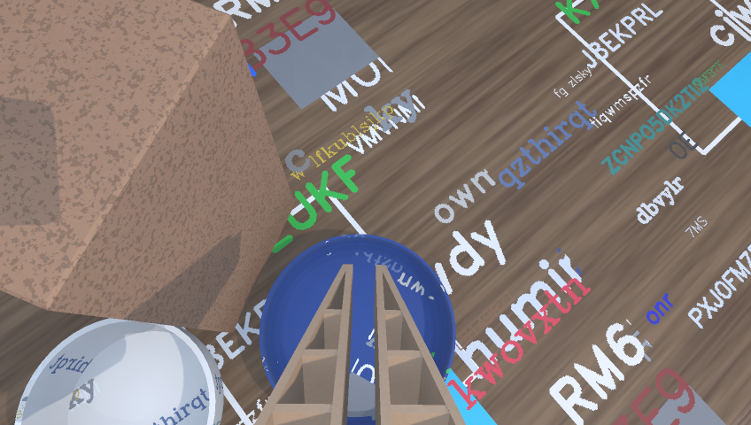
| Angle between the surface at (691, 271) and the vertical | 90° |
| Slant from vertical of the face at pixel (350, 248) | 33° |
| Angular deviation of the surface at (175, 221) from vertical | 0° |
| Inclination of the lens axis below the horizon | 73° |
